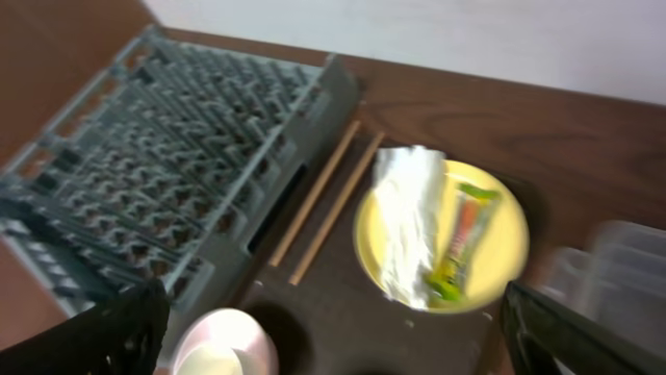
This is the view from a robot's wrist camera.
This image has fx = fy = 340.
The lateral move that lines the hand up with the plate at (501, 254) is 18 cm to the right.
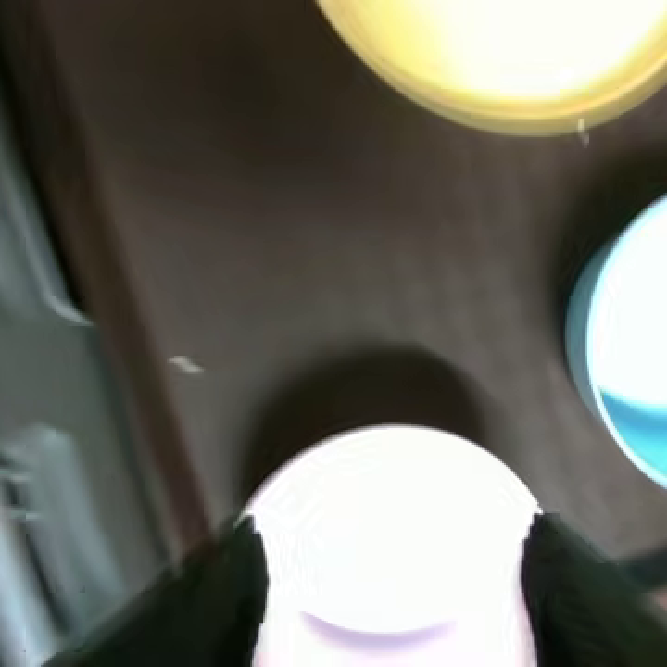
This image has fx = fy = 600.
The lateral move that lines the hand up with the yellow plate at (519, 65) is 6 cm to the right.
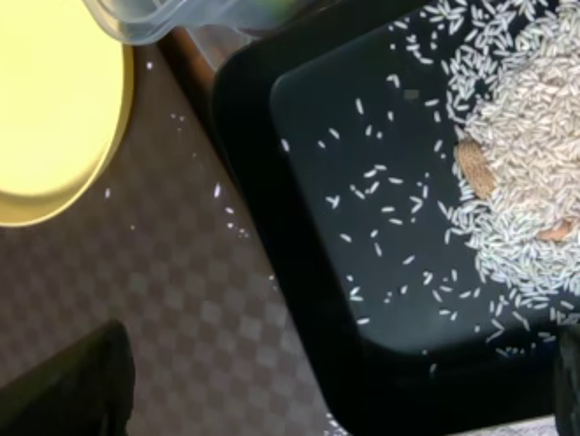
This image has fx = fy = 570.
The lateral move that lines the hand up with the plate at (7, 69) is 20 cm to the left.
